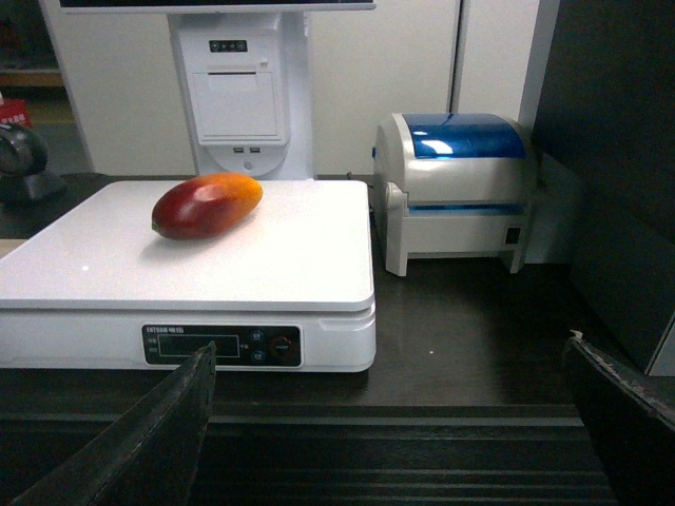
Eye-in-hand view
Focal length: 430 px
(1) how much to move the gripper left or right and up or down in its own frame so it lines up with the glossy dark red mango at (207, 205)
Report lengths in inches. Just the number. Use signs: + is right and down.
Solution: (-5.7, 3.4)
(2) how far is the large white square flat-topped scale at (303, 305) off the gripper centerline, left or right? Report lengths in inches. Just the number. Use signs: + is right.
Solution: -1.8
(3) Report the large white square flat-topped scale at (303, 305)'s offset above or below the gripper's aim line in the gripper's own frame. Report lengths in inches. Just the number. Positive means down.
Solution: 5.2
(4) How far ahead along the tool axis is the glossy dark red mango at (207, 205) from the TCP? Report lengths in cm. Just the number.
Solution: 29.8
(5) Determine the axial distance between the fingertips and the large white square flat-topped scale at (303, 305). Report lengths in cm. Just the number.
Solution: 20.2
